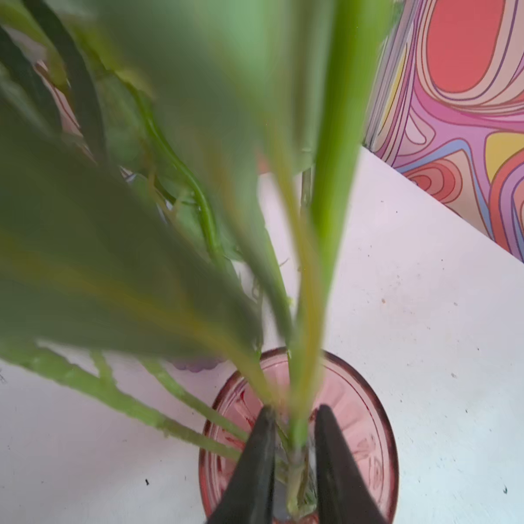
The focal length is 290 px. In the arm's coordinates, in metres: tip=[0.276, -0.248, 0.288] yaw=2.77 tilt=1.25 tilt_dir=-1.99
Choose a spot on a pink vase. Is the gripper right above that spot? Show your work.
Pink vase: pixel (345, 394)
Spot straight below the gripper: (254, 522)
Gap right in the picture: about 0.043 m
Gap up in the picture: about 0.039 m
Picture right, in the arm's axes = (cos(yaw), sin(yaw)) = (cos(2.77), sin(2.77)) = (-0.932, 0.363)
Picture up, in the arm's axes = (-sin(yaw), cos(yaw)) = (-0.363, -0.932)
Move = gap right * picture right + gap up * picture up = 0.043 * (-0.932, 0.363) + 0.039 * (-0.363, -0.932) = (-0.054, -0.021) m
Target = tip + move = (0.276, -0.248) + (-0.054, -0.021) = (0.222, -0.269) m
Length of the move = sqrt((-0.054)^2 + (-0.021)^2) = 0.058 m
Lined up (within 0.02 m)? 0.058 >= 0.02, so no
